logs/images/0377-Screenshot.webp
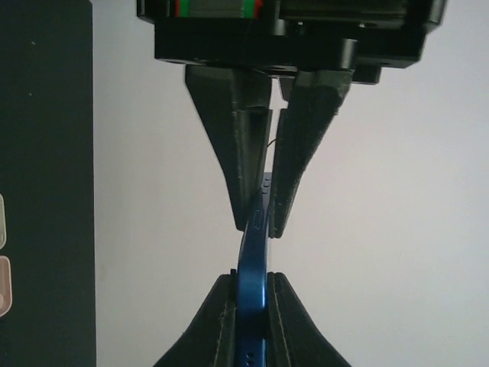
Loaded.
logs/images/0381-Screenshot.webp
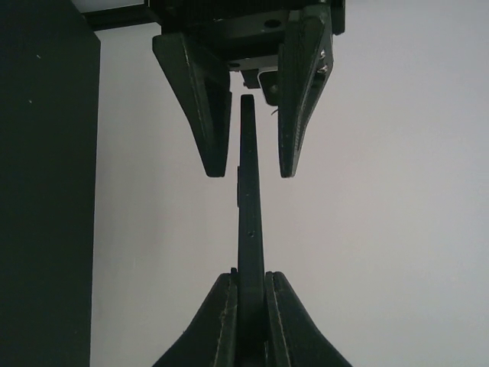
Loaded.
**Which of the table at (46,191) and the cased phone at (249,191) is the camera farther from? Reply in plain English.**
Depth comparison of the table at (46,191) and the cased phone at (249,191): the farther is the table.

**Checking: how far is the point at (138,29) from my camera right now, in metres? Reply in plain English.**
The distance from the camera to the point at (138,29) comes out to 0.700 m.

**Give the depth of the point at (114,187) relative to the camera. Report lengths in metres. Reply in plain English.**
The depth of the point at (114,187) is 0.596 m.

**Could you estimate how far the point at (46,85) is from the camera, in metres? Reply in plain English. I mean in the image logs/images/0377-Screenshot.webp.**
The point at (46,85) has a depth from the camera of 0.495 m.

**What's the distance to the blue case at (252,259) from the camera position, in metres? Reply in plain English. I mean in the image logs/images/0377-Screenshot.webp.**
The blue case at (252,259) is at a depth of 0.088 m.

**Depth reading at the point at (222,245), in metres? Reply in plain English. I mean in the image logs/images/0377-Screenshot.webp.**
Relative to the camera, the point at (222,245) sits at a depth of 0.618 m.

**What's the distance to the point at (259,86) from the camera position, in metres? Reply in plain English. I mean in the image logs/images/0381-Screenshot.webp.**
Looking through the camera, the point at (259,86) is about 0.237 m away.

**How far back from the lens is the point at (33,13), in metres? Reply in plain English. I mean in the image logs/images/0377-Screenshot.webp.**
Relative to the camera, the point at (33,13) sits at a depth of 0.471 m.

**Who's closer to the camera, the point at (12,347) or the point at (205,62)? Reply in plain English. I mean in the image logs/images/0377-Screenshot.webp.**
Of the two, the point at (12,347) and the point at (205,62), the one nearest the camera is the point at (205,62).

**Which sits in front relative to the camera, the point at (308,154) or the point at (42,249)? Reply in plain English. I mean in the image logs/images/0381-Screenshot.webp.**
Of the point at (308,154) and the point at (42,249), the lower depth value goes to the point at (42,249).

